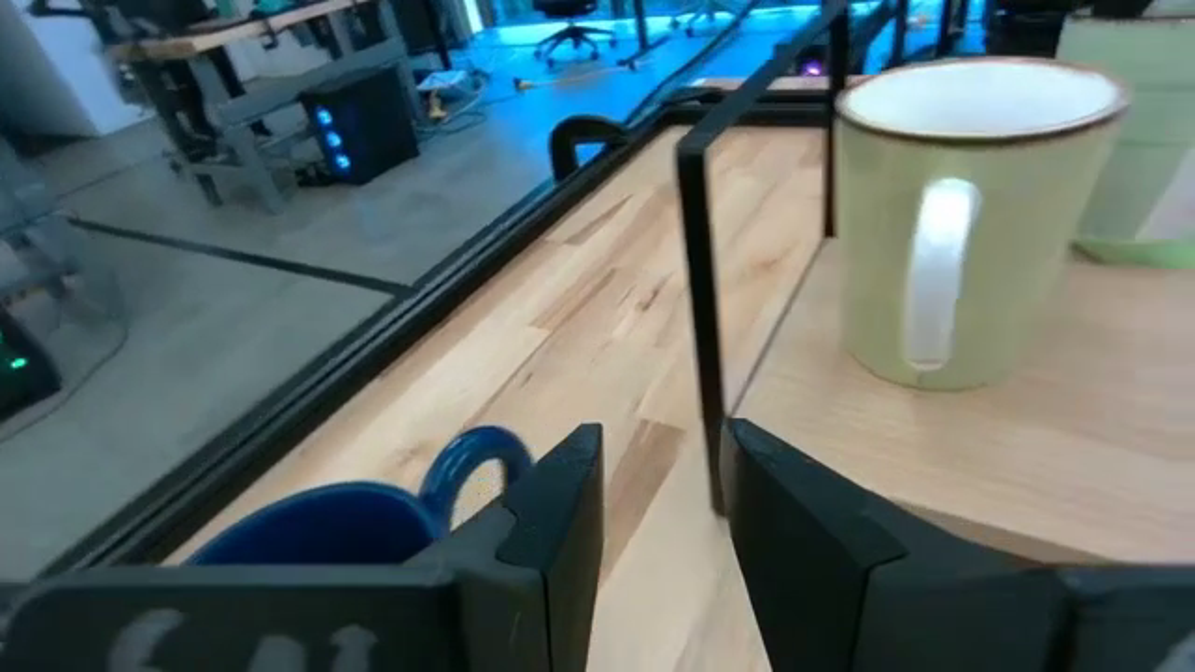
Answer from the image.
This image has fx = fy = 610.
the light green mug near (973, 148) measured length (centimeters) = 13.7
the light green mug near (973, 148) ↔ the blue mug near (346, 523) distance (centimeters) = 25.6
